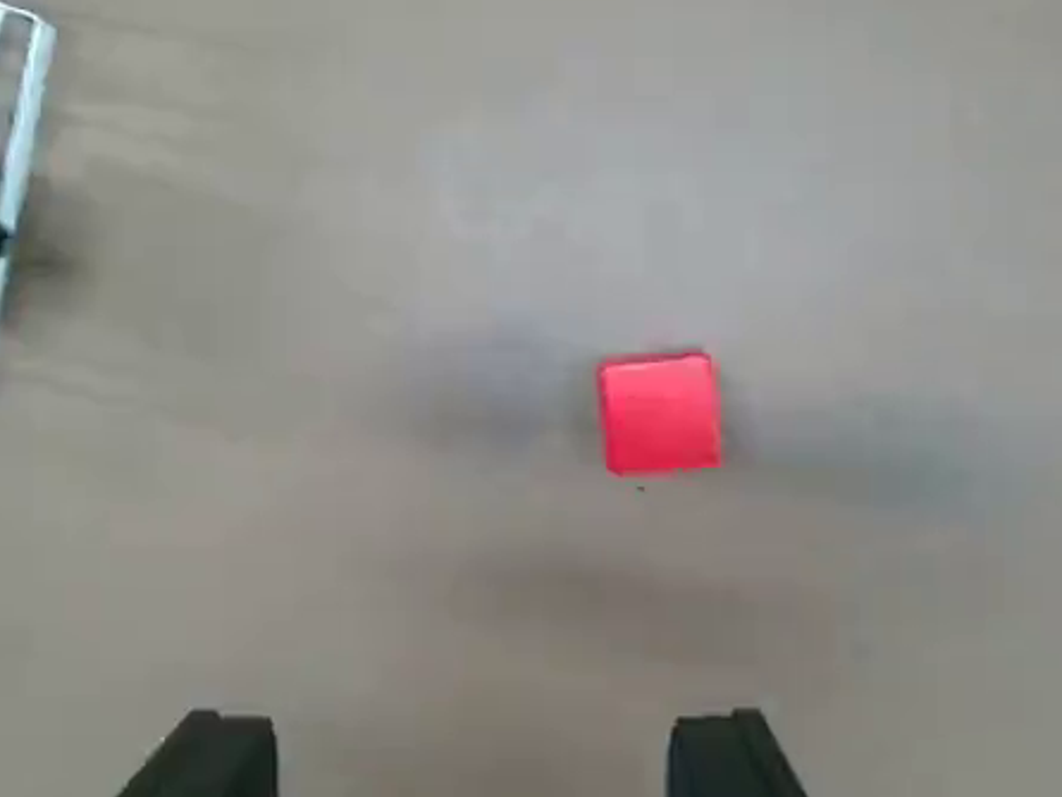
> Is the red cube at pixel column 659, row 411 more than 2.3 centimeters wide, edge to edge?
Yes
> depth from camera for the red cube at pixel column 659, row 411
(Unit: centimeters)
The camera is 39.2 centimeters from the red cube at pixel column 659, row 411.
